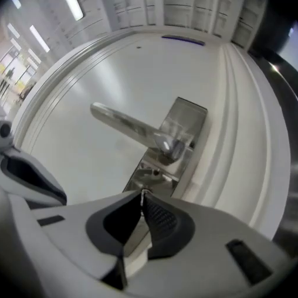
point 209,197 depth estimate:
0.094 meters
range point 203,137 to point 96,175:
0.213 meters
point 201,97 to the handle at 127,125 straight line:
0.197 meters
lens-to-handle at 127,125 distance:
0.091 meters
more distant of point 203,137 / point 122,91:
point 122,91
